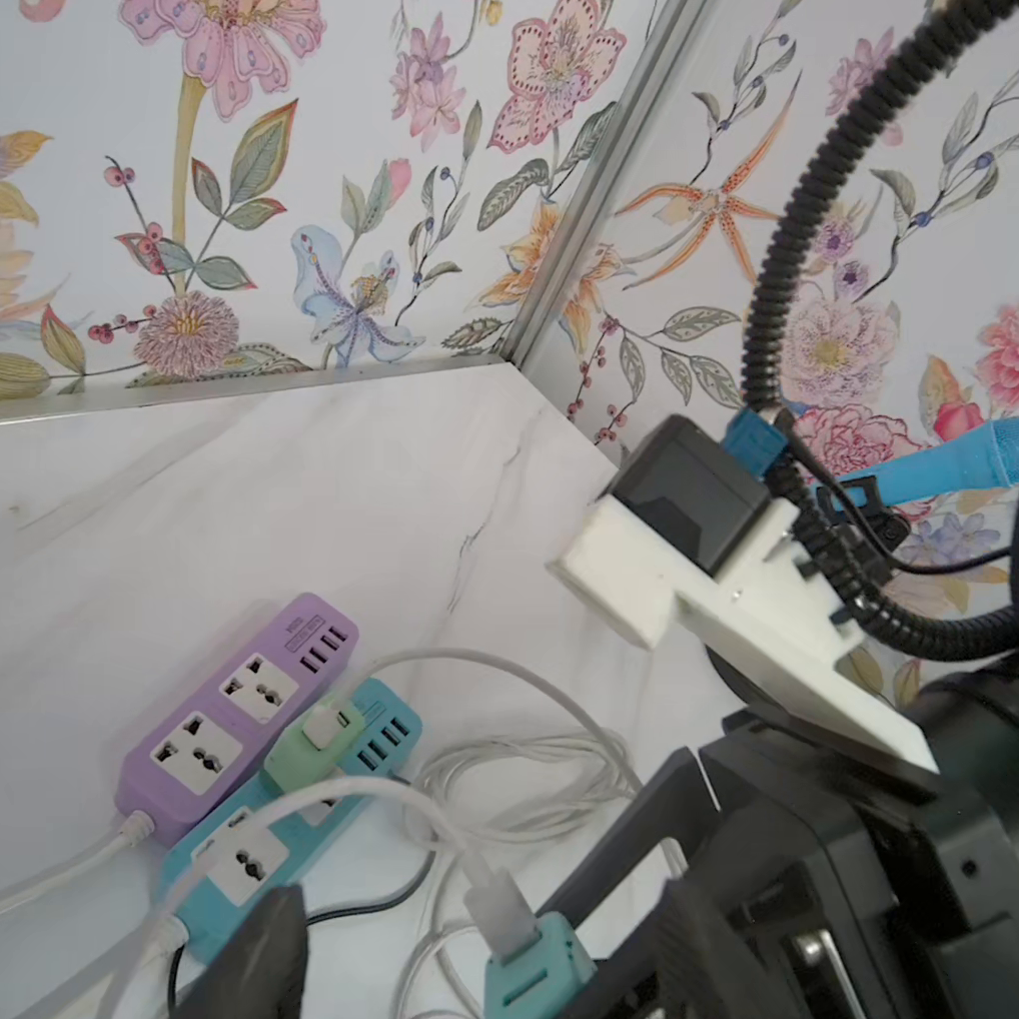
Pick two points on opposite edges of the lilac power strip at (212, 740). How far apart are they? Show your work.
True span ~ 15.7 cm
Opposite edges: (141, 809), (343, 615)
Span in the image = sqrt((343 - 141)**2 + (809 - 615)**2) = 280 px
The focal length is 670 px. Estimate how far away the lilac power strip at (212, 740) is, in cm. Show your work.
Distance = focal length * true span / span in the image = 670 * 15.7 / 280 = 37.6 cm
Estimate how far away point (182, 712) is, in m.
0.357
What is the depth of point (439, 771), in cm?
43.2
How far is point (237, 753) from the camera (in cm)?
35.4
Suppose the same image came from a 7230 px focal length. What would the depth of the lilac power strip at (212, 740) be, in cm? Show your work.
Distance = focal length * true span / span in the image = 7230 * 15.7 / 280 = 405.4 cm
